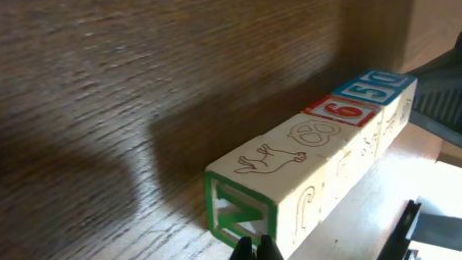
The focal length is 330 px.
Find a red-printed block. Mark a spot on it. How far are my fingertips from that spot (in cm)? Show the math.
Where the fingertips would meet: at (255, 253), depth: about 9.5 cm
Red-printed block: at (350, 111), depth: about 15.6 cm
Forward = object depth - fingertip depth = 15.6 - 9.5 = 6.1 cm
Right of the fingertips: about 4.4 cm
Down from the fingertips: about -4.5 cm
Straight-line distance = sqrt(forward^2 + right^2 + down^2) = sqrt(6.1^2 + 4.4^2 + (-4.5)^2) = 8.8 cm
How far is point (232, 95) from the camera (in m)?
0.112
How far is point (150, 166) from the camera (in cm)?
9.2
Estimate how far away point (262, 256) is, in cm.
7.9
